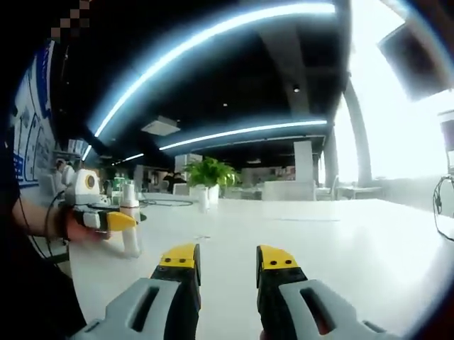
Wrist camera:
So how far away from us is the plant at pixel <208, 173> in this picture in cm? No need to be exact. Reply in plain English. The depth at the plant at pixel <208, 173> is 95 centimetres.
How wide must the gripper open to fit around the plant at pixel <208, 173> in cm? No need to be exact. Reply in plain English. From the image, the width of the plant at pixel <208, 173> is estimated at 18 centimetres.
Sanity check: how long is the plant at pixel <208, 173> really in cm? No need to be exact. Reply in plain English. Taking its longest dimension, the plant at pixel <208, 173> measures about 32 centimetres.
